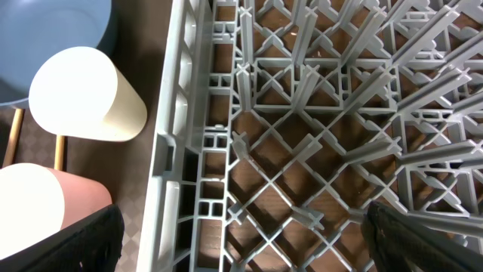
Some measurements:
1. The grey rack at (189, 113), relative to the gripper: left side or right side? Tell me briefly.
Left.
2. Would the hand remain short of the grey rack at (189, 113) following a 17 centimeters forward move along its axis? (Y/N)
N
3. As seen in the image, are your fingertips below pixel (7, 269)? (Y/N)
N.
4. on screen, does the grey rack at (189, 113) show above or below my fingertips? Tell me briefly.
The grey rack at (189, 113) appears above the fingertips in the picture.
